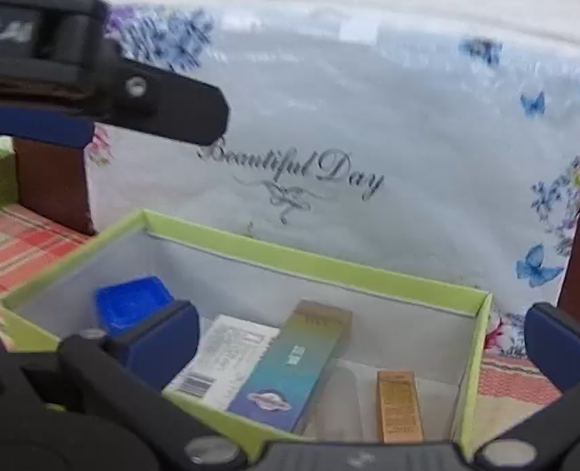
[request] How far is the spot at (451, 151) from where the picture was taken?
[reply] The camera is separated from the spot at (451, 151) by 35.3 centimetres.
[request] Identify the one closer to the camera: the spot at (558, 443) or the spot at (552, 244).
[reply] When the spot at (558, 443) and the spot at (552, 244) are compared by distance to the camera, the closer is the spot at (558, 443).
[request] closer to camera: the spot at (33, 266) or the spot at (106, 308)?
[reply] Of the spot at (33, 266) and the spot at (106, 308), the lower depth value goes to the spot at (106, 308).
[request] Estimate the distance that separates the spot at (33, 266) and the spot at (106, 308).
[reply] As the crow flies, the spot at (33, 266) to the spot at (106, 308) is 19.8 centimetres.
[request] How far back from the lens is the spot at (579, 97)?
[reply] The depth at the spot at (579, 97) is 29.9 centimetres.
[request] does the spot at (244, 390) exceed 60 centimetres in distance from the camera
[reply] No.
